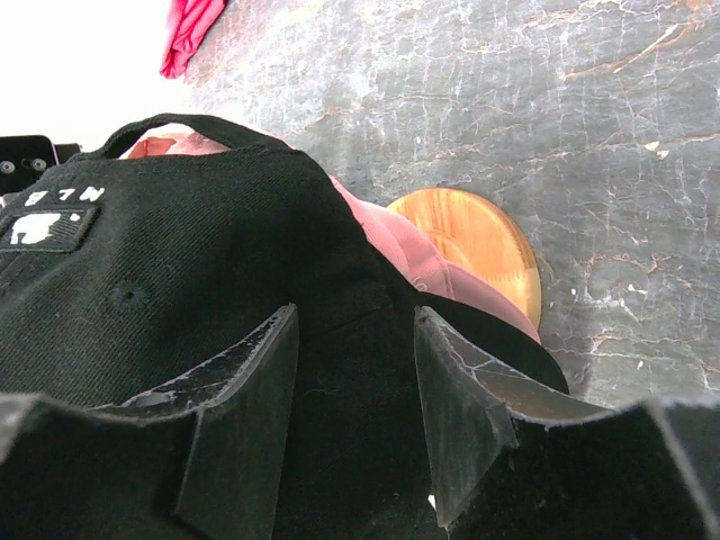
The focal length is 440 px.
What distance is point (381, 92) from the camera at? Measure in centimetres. 37
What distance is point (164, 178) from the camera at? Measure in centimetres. 15
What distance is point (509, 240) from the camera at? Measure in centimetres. 28
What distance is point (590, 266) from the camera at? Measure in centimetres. 26
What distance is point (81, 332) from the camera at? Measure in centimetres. 11
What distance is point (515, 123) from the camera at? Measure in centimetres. 29
